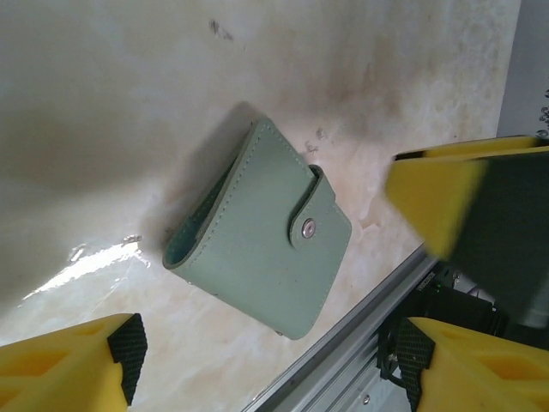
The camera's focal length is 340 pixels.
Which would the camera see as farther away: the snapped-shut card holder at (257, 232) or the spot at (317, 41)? The spot at (317, 41).
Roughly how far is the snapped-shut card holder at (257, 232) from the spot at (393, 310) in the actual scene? 240 millimetres.
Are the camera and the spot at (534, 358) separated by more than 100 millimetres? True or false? False.
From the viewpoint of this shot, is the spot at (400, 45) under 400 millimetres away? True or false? True.
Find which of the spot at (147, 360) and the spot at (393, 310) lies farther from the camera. The spot at (393, 310).
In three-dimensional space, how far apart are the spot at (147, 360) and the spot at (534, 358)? 131 millimetres.
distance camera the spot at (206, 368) 163 millimetres.
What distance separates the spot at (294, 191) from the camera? 160 millimetres.
